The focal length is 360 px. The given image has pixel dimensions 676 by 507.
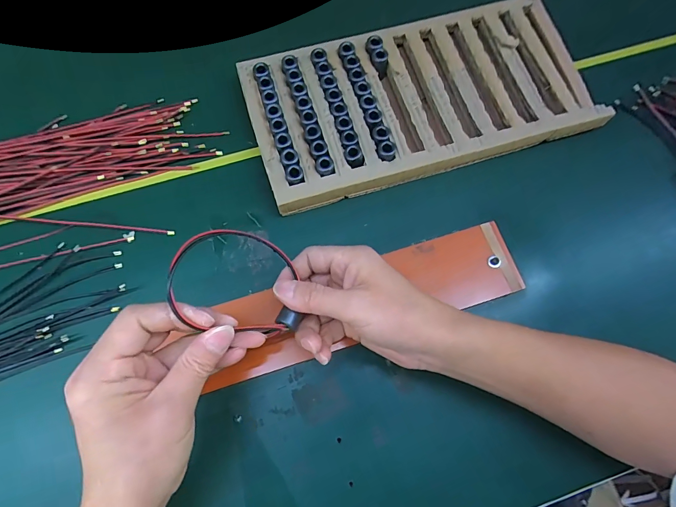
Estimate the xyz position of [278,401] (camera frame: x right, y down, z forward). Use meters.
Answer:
(-0.052, 0.130, 0.309)

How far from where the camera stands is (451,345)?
0.835 ft

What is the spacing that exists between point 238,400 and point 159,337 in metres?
0.109

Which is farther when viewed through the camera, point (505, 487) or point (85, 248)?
point (85, 248)

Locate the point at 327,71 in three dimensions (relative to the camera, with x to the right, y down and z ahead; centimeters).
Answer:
(-1.2, -19.0, 38.7)

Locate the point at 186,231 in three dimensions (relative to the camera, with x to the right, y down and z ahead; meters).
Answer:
(-0.151, -0.021, 0.355)

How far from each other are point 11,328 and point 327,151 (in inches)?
13.10

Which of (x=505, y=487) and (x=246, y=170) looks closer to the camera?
(x=505, y=487)

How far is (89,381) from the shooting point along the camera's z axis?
19.1 cm

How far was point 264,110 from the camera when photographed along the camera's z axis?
1.224 feet

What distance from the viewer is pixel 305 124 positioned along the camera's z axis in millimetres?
365

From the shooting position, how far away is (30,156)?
354 millimetres

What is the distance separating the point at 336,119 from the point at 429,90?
114 millimetres

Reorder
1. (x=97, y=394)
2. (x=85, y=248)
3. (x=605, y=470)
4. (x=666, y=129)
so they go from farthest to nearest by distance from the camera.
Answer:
(x=666, y=129)
(x=85, y=248)
(x=605, y=470)
(x=97, y=394)

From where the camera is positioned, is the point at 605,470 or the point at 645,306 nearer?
the point at 605,470

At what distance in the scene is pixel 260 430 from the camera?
0.985 feet

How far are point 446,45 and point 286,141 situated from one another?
0.217m

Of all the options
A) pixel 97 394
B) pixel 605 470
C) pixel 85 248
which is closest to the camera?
pixel 97 394

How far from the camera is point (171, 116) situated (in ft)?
1.272

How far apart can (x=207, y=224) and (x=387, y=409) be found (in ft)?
0.805

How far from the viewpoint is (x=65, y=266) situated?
1.092ft

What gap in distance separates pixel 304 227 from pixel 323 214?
0.024 m

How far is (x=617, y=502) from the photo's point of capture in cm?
70.0
